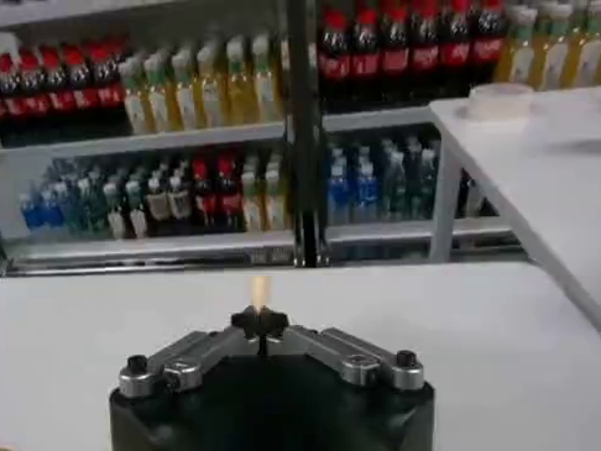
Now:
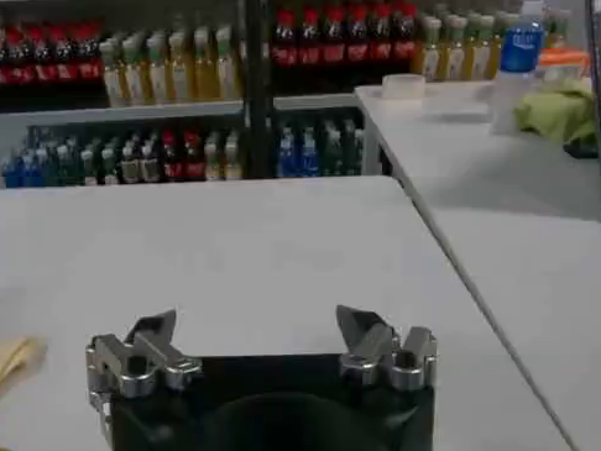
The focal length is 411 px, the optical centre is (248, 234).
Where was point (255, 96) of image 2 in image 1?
[300, 117]
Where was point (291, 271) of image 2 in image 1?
out of view
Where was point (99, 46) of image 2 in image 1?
[119, 67]
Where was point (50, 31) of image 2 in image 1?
[66, 54]
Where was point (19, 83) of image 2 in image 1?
[34, 114]
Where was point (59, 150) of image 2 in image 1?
[81, 184]
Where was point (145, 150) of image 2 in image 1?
[173, 181]
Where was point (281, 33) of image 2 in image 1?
[330, 40]
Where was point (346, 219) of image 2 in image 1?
[484, 362]
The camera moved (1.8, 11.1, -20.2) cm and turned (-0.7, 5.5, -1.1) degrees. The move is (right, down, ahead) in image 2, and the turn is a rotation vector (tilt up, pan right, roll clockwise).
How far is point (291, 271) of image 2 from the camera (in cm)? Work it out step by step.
In image 1: out of view, so can't triangulate
Depth by eye ≈ 42.9 cm
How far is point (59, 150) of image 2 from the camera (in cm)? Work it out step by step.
In image 1: (81, 184)
Lens distortion: small
With the camera's turn undone = (81, 184) rotated by (0.7, -5.5, 1.1) degrees = (34, 173)
Disparity in x = 34 − 59 = -25 px
Pixels from centre = 34 − 248 = -214 px
Depth = (focal length × move right − pixels from centre × move ahead) / disparity = (411 × 1.8 − (-214) × (-20.2)) / (-25) = (739.8 − 4322.8) / (-25) = -3583 / (-25) = 143.3 cm
